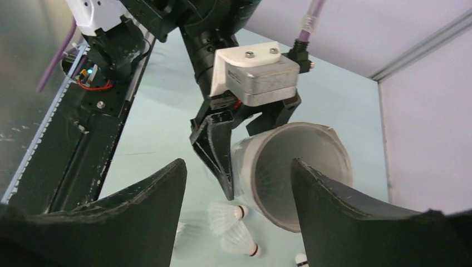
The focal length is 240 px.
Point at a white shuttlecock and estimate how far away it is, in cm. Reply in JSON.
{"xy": [225, 214], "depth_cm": 49.4}
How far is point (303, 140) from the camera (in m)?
0.165
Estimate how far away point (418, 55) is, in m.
0.703
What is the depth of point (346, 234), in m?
0.073
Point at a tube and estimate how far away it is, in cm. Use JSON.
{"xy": [59, 54], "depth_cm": 46.5}
